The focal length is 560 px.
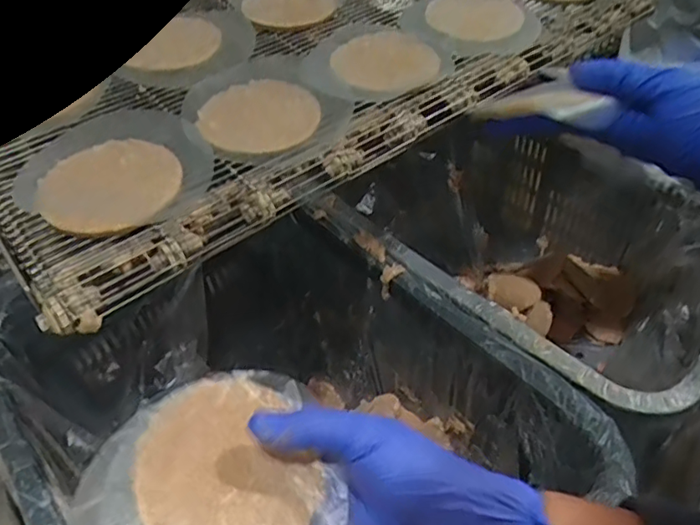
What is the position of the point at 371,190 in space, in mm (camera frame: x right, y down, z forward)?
(31, -104, 802)

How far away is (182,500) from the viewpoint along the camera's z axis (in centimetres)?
26.2

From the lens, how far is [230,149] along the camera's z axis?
381 mm

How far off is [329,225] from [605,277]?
431mm

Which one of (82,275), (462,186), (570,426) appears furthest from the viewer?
(462,186)

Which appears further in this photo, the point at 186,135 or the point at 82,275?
the point at 186,135

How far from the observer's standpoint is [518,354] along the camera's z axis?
1.488 feet

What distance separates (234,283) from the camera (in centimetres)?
72.5

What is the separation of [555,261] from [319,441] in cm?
56.3

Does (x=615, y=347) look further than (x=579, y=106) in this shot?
Yes

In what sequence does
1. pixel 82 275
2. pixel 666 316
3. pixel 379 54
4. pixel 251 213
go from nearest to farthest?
pixel 82 275 → pixel 251 213 → pixel 379 54 → pixel 666 316

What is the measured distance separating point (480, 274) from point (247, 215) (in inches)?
21.81

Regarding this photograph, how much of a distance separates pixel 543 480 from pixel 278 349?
15.06 inches

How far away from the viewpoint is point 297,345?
70.4 centimetres

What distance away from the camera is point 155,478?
269 mm

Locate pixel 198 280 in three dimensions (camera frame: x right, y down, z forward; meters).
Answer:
(-0.182, 0.022, 0.670)

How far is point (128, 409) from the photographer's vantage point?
2.253 feet

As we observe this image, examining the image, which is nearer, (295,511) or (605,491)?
(295,511)

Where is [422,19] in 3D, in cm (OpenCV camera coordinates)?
(6.4, -21.3, 49.0)

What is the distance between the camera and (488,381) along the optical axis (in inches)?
18.99

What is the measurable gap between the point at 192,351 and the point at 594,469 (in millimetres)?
494

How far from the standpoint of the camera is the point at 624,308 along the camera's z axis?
780 mm

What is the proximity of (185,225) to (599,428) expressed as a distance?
0.323 m
